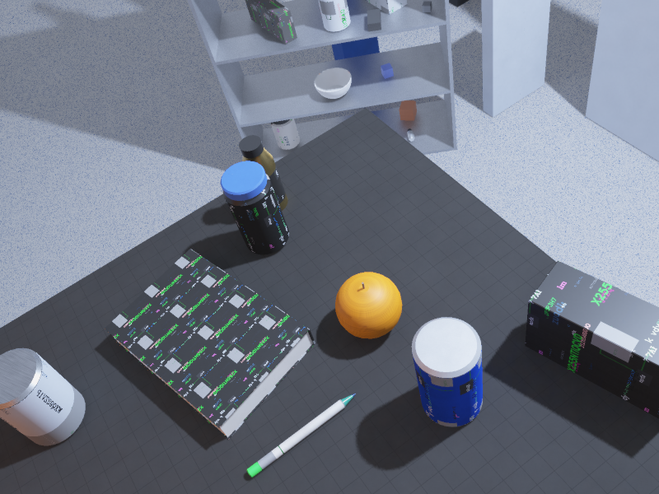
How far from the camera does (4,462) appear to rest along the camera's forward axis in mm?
789

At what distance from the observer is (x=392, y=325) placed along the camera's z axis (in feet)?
2.507

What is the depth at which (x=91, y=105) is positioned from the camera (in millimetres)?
2638

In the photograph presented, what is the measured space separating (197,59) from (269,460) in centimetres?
225.7

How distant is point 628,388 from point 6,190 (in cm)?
230.6

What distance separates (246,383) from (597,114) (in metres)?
1.673

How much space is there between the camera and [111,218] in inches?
87.46

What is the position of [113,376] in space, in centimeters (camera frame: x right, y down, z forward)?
(-27.0, 16.2, 83.4)

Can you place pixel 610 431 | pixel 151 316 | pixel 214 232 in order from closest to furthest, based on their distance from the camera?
1. pixel 610 431
2. pixel 151 316
3. pixel 214 232

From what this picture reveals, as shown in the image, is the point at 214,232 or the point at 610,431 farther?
the point at 214,232

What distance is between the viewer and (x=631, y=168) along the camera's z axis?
1.937 m

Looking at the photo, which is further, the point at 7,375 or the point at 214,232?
the point at 214,232

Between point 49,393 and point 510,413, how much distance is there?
50.3 centimetres

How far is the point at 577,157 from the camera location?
2.001m

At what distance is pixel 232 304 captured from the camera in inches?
32.47

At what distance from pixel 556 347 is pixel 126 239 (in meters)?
1.700

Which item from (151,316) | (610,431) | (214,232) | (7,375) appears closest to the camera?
(610,431)

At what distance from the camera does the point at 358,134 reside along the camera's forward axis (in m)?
1.019

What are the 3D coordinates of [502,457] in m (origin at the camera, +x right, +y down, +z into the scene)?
(0.176, 0.215, 0.683)

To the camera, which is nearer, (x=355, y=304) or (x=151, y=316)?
(x=355, y=304)

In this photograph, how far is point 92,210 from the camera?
2264mm

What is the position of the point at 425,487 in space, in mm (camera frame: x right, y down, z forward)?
(98, 244, 680)

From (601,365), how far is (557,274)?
10.1 cm
